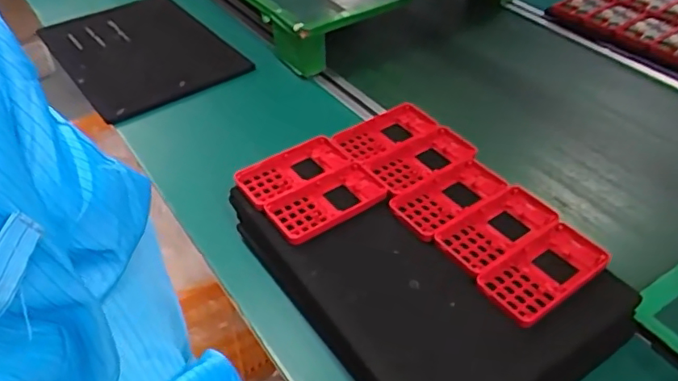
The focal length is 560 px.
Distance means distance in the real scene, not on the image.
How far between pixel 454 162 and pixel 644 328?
251mm

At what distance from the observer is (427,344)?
47.4 cm

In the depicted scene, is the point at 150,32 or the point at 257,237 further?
the point at 150,32

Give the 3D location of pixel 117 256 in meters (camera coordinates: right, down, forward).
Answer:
(-0.110, 0.033, 0.278)

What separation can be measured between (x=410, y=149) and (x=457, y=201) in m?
0.09

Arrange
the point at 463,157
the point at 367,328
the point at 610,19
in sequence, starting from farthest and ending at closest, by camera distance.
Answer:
the point at 610,19 → the point at 463,157 → the point at 367,328

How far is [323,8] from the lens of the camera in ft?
2.88

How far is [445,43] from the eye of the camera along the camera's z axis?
1.00m

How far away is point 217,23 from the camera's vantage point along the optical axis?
100.9cm

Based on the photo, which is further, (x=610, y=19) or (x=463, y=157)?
(x=610, y=19)

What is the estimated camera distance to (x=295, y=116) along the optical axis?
849 mm

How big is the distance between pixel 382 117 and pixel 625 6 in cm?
62.4

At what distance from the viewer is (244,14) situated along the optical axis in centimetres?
103.6

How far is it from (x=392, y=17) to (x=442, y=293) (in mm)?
667

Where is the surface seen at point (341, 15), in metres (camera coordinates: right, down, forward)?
(0.004, -0.271, 0.869)

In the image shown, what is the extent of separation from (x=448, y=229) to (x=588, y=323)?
15.1 cm

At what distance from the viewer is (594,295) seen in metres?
0.51

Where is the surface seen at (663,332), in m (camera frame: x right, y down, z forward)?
(0.309, 0.135, 0.535)

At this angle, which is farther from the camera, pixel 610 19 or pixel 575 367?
pixel 610 19

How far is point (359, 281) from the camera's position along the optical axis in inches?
20.90

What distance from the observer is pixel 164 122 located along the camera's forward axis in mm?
868

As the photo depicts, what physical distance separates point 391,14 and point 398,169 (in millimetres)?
504

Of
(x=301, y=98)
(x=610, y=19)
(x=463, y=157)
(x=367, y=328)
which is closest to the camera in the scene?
(x=367, y=328)
